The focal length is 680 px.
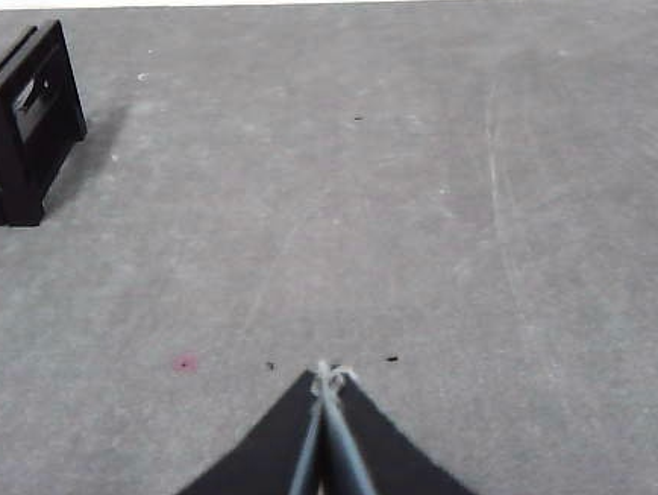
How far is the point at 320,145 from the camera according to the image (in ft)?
1.510

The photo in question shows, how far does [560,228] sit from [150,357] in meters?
0.226

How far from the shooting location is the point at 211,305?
323 mm

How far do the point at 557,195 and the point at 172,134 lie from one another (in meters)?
0.257

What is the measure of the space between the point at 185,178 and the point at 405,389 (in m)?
0.214

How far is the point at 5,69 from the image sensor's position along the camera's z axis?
36.5 cm

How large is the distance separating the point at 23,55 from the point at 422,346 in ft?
0.894

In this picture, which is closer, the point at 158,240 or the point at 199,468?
the point at 199,468

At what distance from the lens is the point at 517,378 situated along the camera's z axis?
284mm

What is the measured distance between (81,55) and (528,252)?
0.439 meters

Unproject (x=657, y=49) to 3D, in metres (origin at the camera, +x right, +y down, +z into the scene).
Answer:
(0.286, -0.172, 0.599)

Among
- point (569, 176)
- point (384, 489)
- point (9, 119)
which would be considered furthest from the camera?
point (569, 176)

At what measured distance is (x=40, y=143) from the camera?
405 mm

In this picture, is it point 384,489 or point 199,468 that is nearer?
point 384,489

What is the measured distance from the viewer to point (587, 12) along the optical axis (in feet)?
2.251

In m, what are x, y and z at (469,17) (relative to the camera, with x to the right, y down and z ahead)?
(0.139, -0.228, 0.680)

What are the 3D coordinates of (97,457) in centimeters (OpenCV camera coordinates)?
(-8.6, 7.8, 25.4)

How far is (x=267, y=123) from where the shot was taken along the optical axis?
0.488m

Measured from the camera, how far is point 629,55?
58.8 centimetres

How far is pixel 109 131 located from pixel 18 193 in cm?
12.0

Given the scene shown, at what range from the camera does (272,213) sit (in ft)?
1.280

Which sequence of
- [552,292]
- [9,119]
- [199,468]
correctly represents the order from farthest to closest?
[9,119]
[552,292]
[199,468]

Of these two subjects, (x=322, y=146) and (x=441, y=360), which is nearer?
(x=441, y=360)
